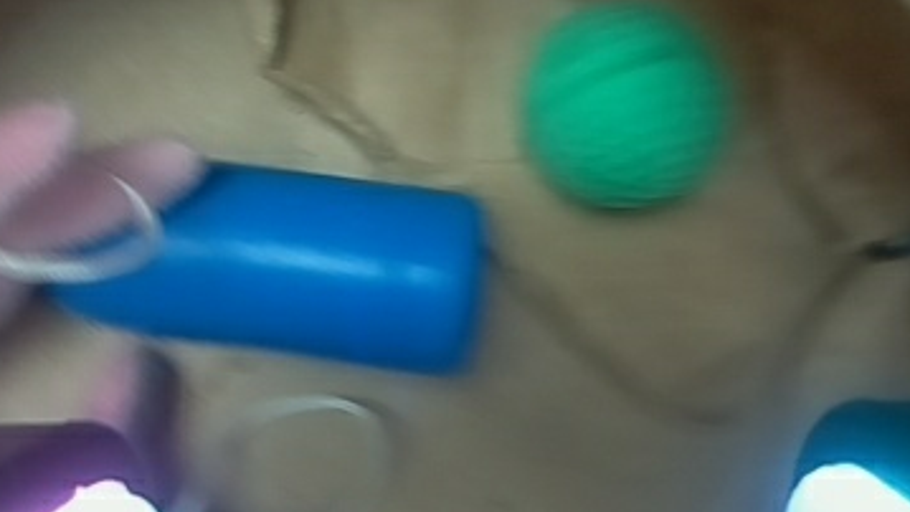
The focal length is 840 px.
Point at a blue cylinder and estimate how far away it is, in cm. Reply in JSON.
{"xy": [290, 264], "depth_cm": 13.5}
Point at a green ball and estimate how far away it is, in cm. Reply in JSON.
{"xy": [619, 105], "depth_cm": 13.9}
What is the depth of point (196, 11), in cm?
15.9
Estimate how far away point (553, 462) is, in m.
0.17
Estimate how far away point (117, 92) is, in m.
0.16
